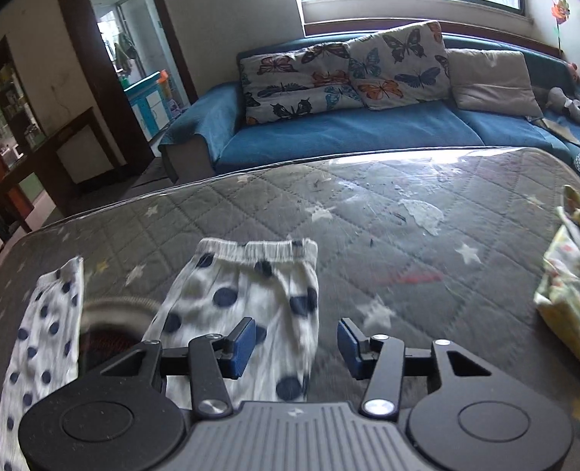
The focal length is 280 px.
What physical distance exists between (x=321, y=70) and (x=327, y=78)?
0.180ft

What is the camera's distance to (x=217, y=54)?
1497mm

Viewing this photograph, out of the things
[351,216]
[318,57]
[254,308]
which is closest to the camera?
[254,308]

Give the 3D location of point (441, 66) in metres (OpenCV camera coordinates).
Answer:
(0.805, -0.934, 1.179)

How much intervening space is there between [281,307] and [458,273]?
0.465 ft

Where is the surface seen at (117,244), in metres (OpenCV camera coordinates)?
(-0.227, 0.008, 0.325)

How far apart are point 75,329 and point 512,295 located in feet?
1.374

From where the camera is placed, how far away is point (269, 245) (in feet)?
0.785

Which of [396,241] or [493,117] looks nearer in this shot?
[396,241]

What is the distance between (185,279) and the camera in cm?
24.0

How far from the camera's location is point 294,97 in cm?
132.8

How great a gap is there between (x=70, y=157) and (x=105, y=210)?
2.470 m

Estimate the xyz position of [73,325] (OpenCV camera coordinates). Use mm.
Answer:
(-243, 95, 239)

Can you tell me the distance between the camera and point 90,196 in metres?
2.249

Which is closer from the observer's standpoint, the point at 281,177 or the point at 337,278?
the point at 337,278

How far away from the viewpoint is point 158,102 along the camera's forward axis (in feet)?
9.195

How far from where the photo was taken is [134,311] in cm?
23.8

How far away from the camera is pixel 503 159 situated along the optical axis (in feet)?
0.947

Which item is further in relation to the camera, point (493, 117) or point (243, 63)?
point (243, 63)

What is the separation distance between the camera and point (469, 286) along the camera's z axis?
0.604 feet

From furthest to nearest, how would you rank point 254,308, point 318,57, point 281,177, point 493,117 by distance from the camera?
point 318,57
point 493,117
point 281,177
point 254,308

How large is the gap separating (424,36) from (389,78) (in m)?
0.339

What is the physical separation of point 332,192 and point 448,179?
134 mm
